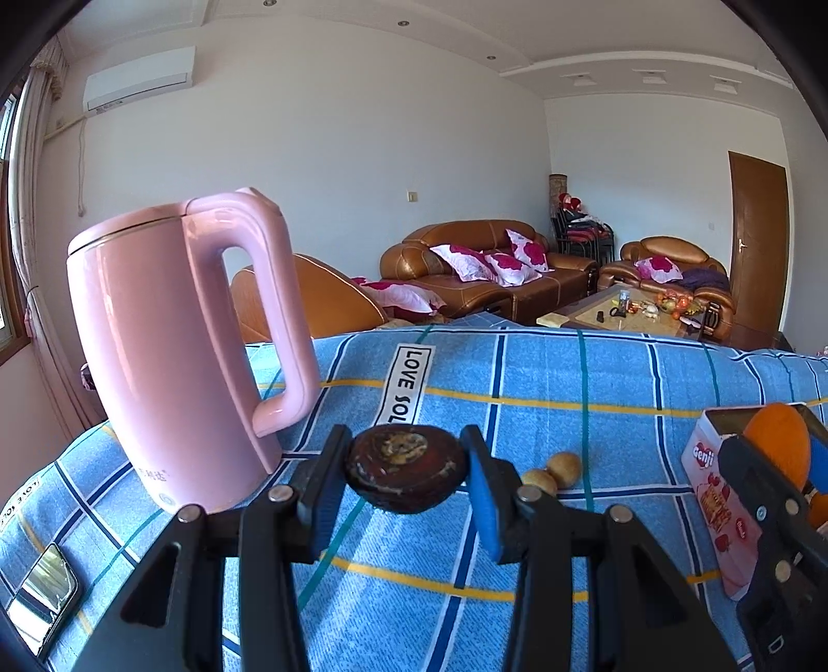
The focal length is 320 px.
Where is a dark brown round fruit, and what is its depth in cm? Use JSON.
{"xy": [403, 468], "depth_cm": 9.4}
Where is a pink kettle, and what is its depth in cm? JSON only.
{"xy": [191, 421], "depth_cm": 17.0}
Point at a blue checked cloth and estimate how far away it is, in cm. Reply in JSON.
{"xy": [403, 593], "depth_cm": 13.4}
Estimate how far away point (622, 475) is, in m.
0.185
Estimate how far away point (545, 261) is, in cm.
275.4
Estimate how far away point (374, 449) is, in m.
0.101
